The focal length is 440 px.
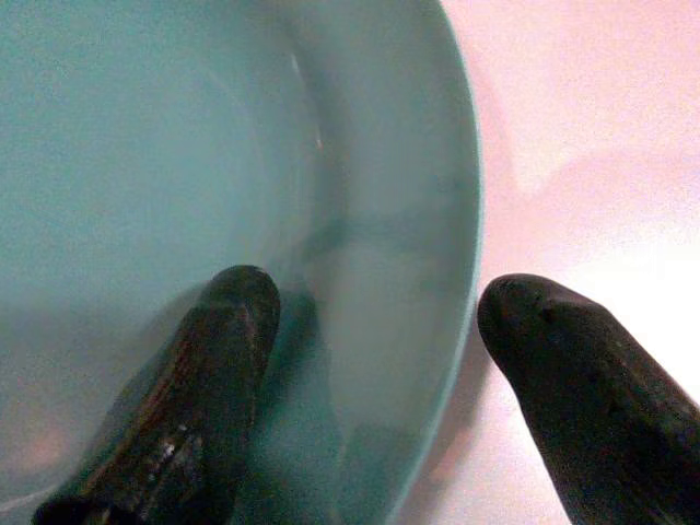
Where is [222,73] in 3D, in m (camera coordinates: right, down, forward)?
(-0.033, -0.048, 0.116)

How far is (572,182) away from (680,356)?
0.158 feet

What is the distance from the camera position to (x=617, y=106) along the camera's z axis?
4.74 inches

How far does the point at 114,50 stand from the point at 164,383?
9.8cm

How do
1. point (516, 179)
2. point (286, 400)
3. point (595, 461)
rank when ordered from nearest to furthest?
1. point (595, 461)
2. point (286, 400)
3. point (516, 179)

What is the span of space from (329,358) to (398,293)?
19 millimetres

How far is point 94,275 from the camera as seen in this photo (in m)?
0.102

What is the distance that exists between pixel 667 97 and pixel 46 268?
165mm

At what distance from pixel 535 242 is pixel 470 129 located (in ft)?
0.122

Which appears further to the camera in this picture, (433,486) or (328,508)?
(433,486)

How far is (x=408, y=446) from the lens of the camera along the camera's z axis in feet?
0.240

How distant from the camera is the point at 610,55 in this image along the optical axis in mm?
124

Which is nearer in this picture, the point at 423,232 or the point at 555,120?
the point at 423,232

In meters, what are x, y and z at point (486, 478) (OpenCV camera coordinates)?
(0.029, 0.047, 0.094)

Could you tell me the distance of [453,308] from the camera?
80 millimetres

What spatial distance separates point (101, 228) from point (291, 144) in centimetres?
4.9

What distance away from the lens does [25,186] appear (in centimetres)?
10.5

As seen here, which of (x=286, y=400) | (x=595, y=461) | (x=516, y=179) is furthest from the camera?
(x=516, y=179)

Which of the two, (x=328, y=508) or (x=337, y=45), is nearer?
(x=328, y=508)

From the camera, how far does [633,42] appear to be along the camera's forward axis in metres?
0.125

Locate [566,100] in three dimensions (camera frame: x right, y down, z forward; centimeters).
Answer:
(5.9, -4.3, 11.9)

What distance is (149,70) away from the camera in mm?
116

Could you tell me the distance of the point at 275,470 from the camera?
0.081m
